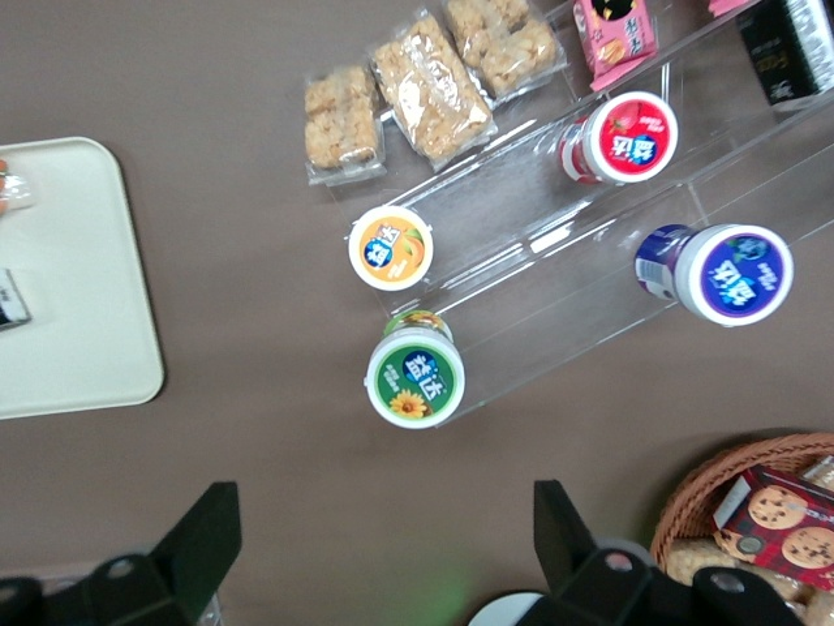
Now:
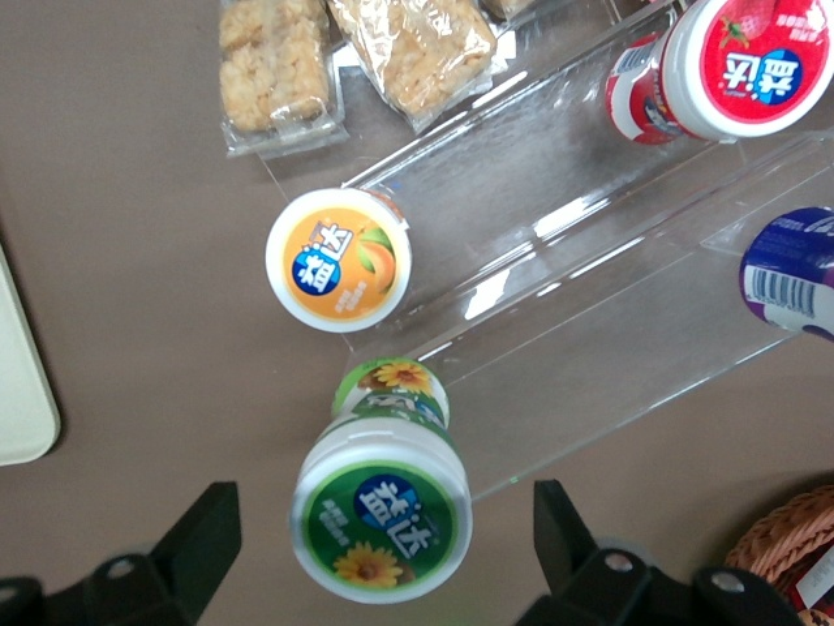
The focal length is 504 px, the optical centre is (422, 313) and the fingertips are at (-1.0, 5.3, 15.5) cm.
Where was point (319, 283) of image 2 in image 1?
[379, 260]
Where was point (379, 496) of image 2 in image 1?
[416, 363]
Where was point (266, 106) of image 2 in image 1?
[336, 152]
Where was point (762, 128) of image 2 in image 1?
[637, 177]
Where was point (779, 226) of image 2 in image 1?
[654, 234]
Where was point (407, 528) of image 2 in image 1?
[429, 382]
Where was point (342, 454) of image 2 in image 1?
[396, 340]
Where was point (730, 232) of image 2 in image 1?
[630, 238]
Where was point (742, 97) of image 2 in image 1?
[623, 160]
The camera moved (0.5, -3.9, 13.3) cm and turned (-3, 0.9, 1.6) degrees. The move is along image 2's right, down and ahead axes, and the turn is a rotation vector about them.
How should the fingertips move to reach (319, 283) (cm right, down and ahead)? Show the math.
Match in image 1: (379, 260)
Lens distortion: small
Without the rotation = (379, 260) rotated by (3, -0.9, -1.6) degrees = (369, 234)
Parallax in x = 369 - 319 = 50 px
Pixels from centre = 369 - 422 = -53 px
Depth = (focal length * move right - pixels from centre * move ahead) / parallax = (504 * 0.5 - (-53) * 13.3) / 50 = (252 - (-704.9)) / 50 = 956.9 / 50 = 19.1 cm
Right of the camera = (x - centre x) * depth / focal length = (319 - 422) * 19.1 / 504 = -3.9 cm
Down from the camera = (y - centre y) * depth / focal length = (283 - 313) * 19.1 / 504 = -1.1 cm
Offset = (right, down, depth) - fingertips = (-3.9, -1.1, 19.1) - (-1.0, 5.3, 15.5) = (-2.9, -6.4, 3.6) cm
Between the fingers? no
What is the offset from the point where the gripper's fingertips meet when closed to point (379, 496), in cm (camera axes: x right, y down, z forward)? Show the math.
Match in image 1: (416, 363)
Lens distortion: small
Without the rotation = (416, 363) rotated by (3, -0.9, -1.6) degrees = (409, 337)
Parallax in y = 337 - 496 = -159 px
Pixels from centre = 337 - 313 = 24 px
Depth = (focal length * move down - pixels from centre * move ahead) / parallax = (504 * (-3.9) - 24 * 13.3) / (-159) = (-1965.6 - 319.2) / (-159) = -2284.8 / (-159) = 14.4 cm
Right of the camera = (x - centre x) * depth / focal length = (379 - 422) * 14.4 / 504 = -1.2 cm
Down from the camera = (y - centre y) * depth / focal length = (496 - 313) * 14.4 / 504 = 5.2 cm
Offset = (right, down, depth) - fingertips = (-1.2, 5.2, 14.4) - (-1.0, 5.3, 15.5) = (-0.2, -0.1, -1.1) cm
Between the fingers? yes
